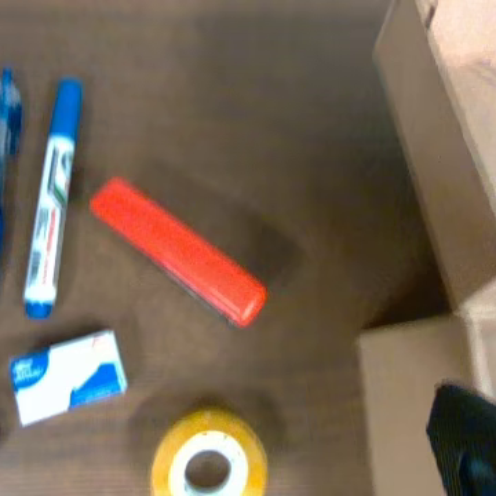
<question>Is the tape roll near x=210, y=431 positioned less than 8 centimeters from the arm's fingertips? (yes/no)</question>
<answer>no</answer>
<question>Could you tell me the side and height adjustment to line the gripper up with the blue pen near x=7, y=101?</question>
<answer>12.5 centimeters left / 3.5 centimeters up</answer>
<question>In a straight line, how far is the white marker near x=42, y=287 from the fingertips?</question>
<answer>16.6 centimeters</answer>
<question>Please report the left/right offset of the box near x=69, y=376 from the gripper.</question>
<answer>7.3 centimeters left</answer>
<question>How far forward along the tool axis does the blue pen near x=7, y=101 sit relative to the gripper's fingertips?</question>
<answer>20.5 centimeters</answer>
